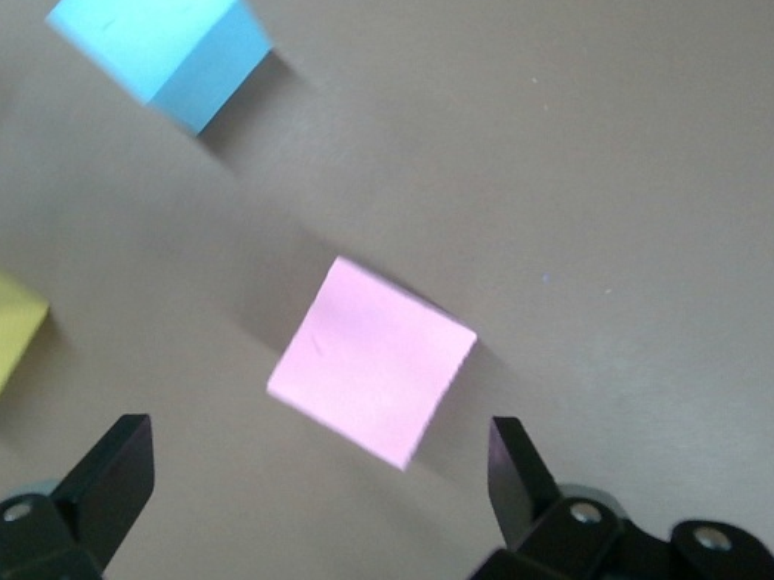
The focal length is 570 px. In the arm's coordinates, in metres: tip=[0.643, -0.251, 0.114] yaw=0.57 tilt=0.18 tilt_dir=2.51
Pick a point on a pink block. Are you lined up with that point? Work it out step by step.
Pink block: pixel (370, 365)
Going straight down, the gripper lands at: (340, 404)
Error right in the image ≈ 0.012 m
Error up in the image ≈ 0.015 m
Image right, in the arm's axes = (cos(yaw), sin(yaw)) = (cos(0.57), sin(0.57)) = (0.842, 0.540)
Image up, in the arm's axes = (-sin(yaw), cos(yaw)) = (-0.540, 0.842)
Move = error right × image right + error up × image up = 0.012 × (0.842, 0.540) + 0.015 × (-0.540, 0.842) = (0.002, 0.019) m
Target = tip + move = (0.643, -0.251) + (0.002, 0.019) = (0.645, -0.232) m
Length of the move = √(0.002² + 0.019²) = 0.019 m
Lined up (within 0.02 m)? 0.019 < 0.02, so yes
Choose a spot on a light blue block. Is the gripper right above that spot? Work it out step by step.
Light blue block: pixel (149, 11)
Going straight down, the gripper lands at: (340, 404)
Error right in the image ≈ -0.077 m
Error up in the image ≈ 0.162 m
Image right, in the arm's axes = (cos(yaw), sin(yaw)) = (cos(0.57), sin(0.57)) = (0.842, 0.540)
Image up, in the arm's axes = (-sin(yaw), cos(yaw)) = (-0.540, 0.842)
Move = error right × image right + error up × image up = -0.077 × (0.842, 0.540) + 0.162 × (-0.540, 0.842) = (-0.152, 0.095) m
Target = tip + move = (0.643, -0.251) + (-0.152, 0.095) = (0.491, -0.156) m
Length of the move = √((-0.152)² + 0.095²) = 0.179 m
Lined up (within 0.02 m)? 0.179 ≥ 0.02, so no
